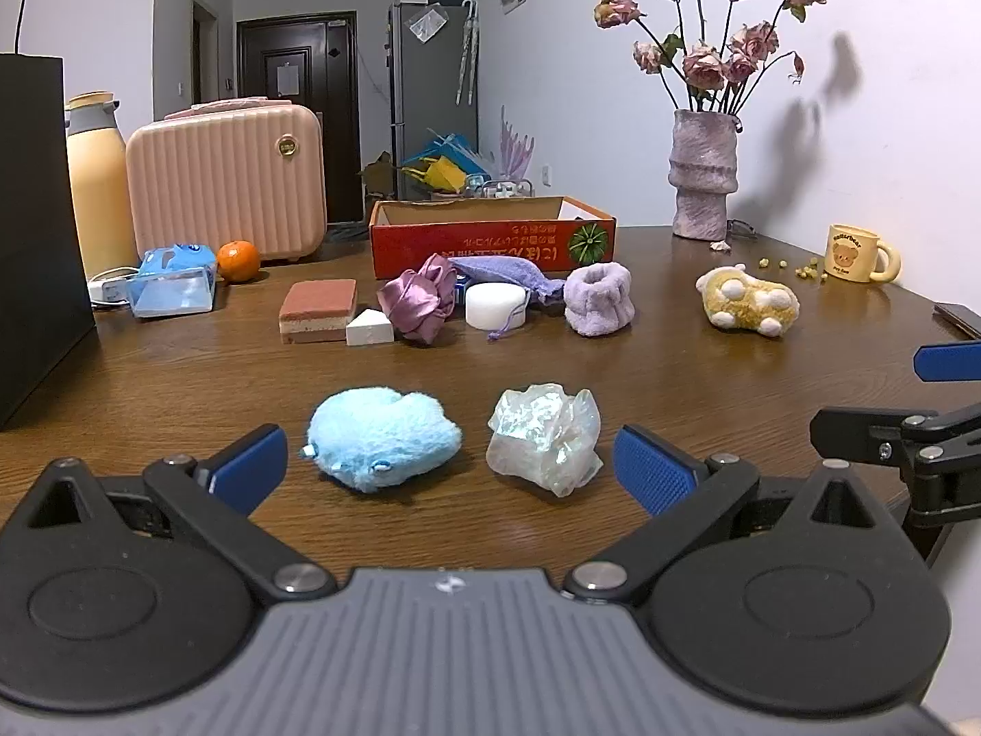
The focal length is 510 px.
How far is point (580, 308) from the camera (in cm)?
46.9
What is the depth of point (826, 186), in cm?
75.9
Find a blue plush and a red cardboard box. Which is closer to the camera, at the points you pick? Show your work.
Blue plush: at (373, 437), depth ≈ 26.9 cm
Red cardboard box: at (555, 233), depth ≈ 66.2 cm
Comparison: 26.9 < 66.2
Closer: blue plush
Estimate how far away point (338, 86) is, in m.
4.591
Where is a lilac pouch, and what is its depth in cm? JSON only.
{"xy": [514, 270], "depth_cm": 53.8}
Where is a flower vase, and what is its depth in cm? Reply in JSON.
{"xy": [703, 137], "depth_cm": 80.2}
